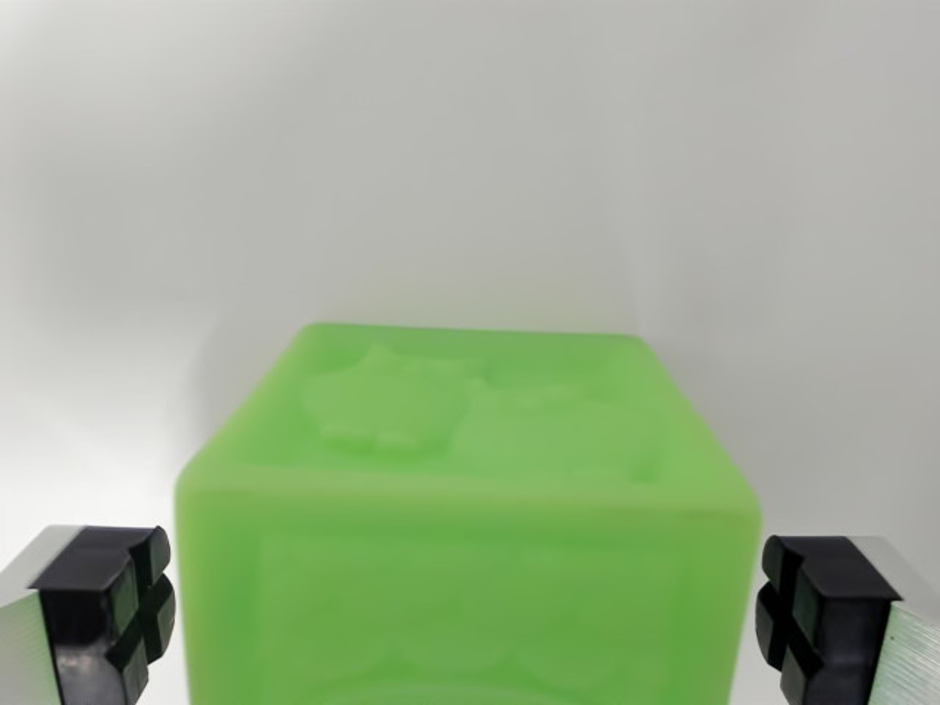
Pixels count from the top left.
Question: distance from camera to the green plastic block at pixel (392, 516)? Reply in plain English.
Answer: 7.0 cm from the camera.

